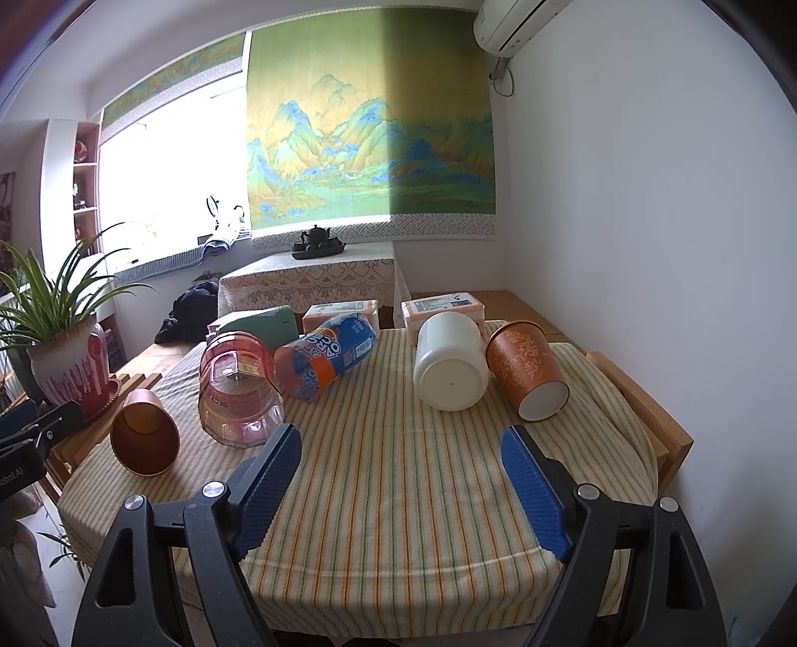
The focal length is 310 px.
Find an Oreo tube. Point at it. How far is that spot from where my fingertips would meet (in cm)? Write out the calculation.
Where the fingertips would meet: pixel (402, 429), depth ≈ 12.9 cm
Oreo tube: pixel (327, 356), depth ≈ 31.6 cm
Forward = object depth - fingertip depth = 31.6 - 12.9 = 18.7 cm
Right of the fingertips ≈ -7.8 cm
Down from the fingertips ≈ -2.4 cm
Total distance = √(forward² + right² + down²) = √(18.7² + (-7.8)² + (-2.4)²) = 20.4 cm
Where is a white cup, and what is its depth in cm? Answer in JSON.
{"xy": [451, 369], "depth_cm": 27.1}
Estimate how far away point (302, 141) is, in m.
1.43
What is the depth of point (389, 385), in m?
0.35
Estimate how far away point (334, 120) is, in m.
1.38
